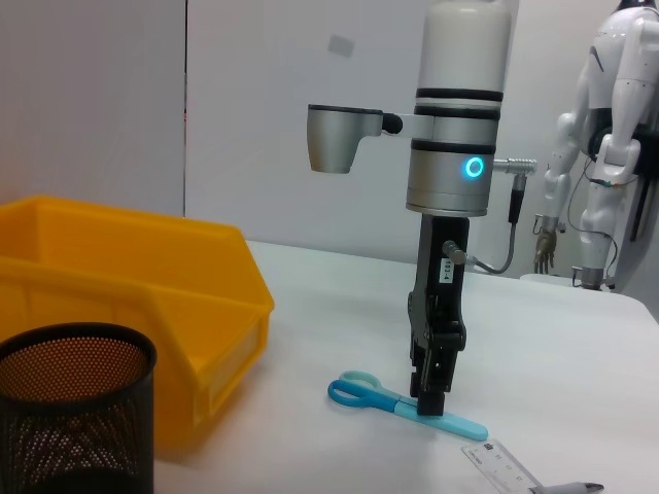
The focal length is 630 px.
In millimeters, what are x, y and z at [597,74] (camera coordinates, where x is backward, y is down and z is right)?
(-1921, -532, 835)

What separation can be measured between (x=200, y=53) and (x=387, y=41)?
23.7cm

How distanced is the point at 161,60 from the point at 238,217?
231mm

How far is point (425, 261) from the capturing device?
15.93 inches

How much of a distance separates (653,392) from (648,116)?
5.093ft

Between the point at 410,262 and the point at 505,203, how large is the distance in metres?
1.79

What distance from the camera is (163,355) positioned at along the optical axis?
38.2cm

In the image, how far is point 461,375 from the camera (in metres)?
0.55

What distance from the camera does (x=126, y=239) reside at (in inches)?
20.51

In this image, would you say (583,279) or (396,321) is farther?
(583,279)

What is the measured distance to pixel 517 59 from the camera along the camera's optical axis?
7.700 feet

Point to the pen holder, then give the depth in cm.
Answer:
(71, 411), 28.2 cm

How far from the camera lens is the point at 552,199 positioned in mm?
2315

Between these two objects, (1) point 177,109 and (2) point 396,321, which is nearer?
(2) point 396,321

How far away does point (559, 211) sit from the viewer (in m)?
2.32

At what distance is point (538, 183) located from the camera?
2.41 meters

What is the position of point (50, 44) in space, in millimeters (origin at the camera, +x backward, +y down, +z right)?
(-541, -175, -231)

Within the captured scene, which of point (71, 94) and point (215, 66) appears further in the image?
point (215, 66)
